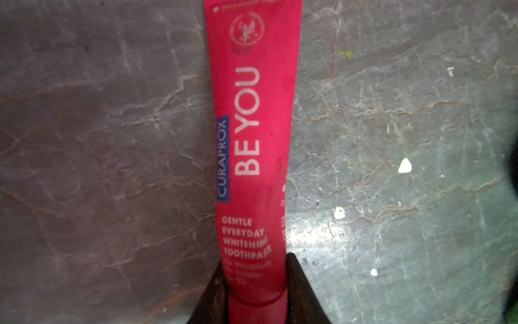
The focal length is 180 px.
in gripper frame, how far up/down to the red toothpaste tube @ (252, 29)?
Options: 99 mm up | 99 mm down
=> 99 mm up
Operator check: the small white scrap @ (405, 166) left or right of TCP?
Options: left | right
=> right
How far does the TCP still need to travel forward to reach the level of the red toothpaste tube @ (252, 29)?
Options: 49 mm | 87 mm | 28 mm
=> 28 mm
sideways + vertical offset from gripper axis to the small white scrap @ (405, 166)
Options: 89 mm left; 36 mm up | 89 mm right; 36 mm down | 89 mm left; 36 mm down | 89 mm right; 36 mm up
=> 89 mm right; 36 mm up
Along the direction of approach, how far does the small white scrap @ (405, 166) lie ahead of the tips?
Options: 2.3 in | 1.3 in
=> 1.3 in
